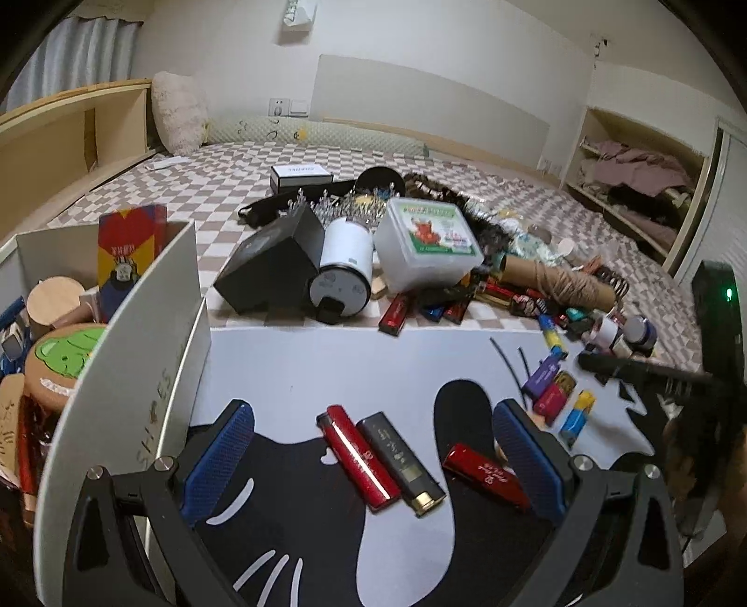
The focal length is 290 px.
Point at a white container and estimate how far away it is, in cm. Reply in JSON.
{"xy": [426, 245], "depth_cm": 27.9}
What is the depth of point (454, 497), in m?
0.166
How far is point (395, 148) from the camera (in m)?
0.972
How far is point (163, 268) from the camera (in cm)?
13.2
